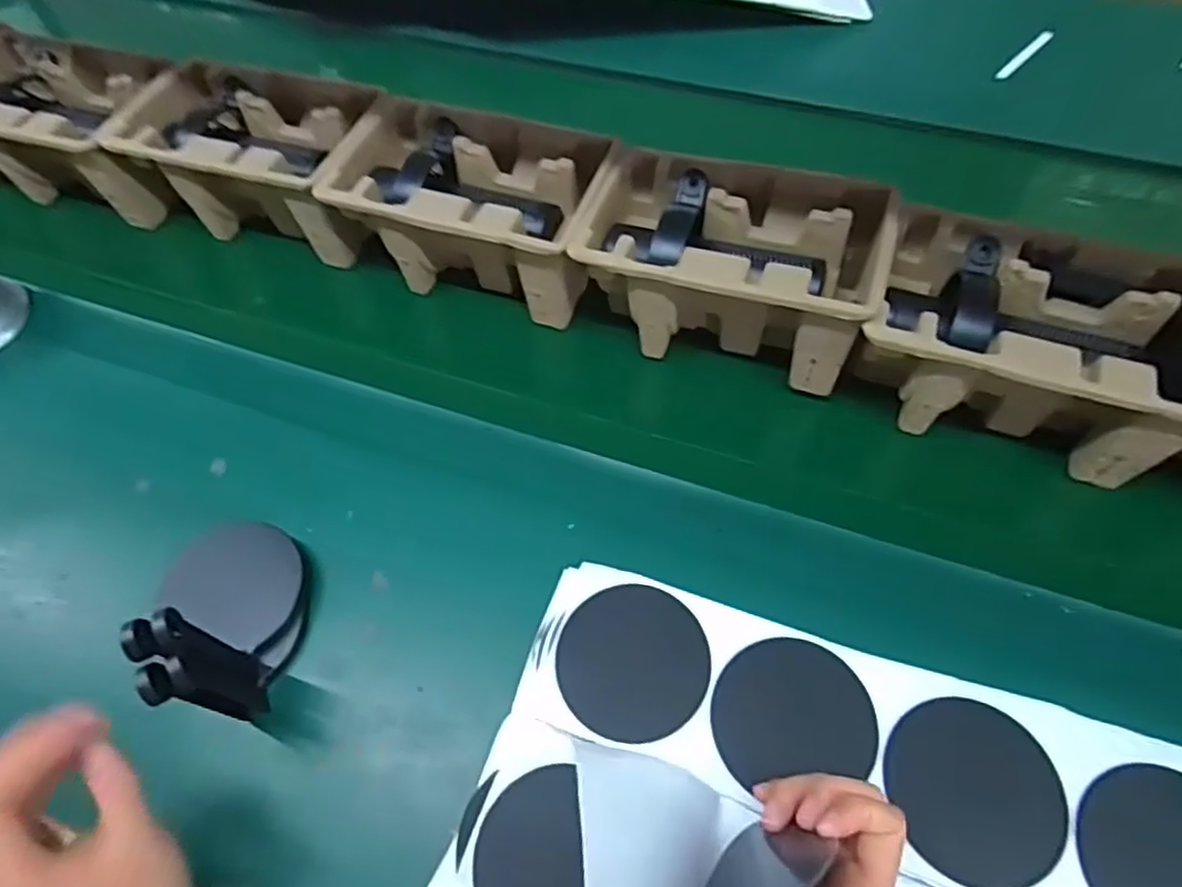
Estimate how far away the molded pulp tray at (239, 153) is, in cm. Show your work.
Edges: (101, 136), (367, 234)
Actual size ~ 27.7 cm
Apparent size = sqrt((367 - 101)**2 + (234 - 136)**2) = 283 px
Focal length ~ 680 px
Depth = focal length * actual size / apparent size = 680 * 27.7 / 283 = 66.6 cm
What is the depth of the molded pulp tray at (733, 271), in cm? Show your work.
Edges: (572, 230), (883, 300)
Actual size ~ 26.0 cm
Apparent size = sqrt((883 - 572)**2 + (300 - 230)**2) = 319 px
Depth = focal length * actual size / apparent size = 680 * 26.0 / 319 = 55.4 cm
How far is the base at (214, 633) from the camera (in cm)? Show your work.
Edges: (234, 522), (236, 719)
Actual size ~ 11.8 cm
Apparent size = sqrt((236 - 234)**2 + (719 - 522)**2) = 197 px
Depth = focal length * actual size / apparent size = 680 * 11.8 / 197 = 40.7 cm
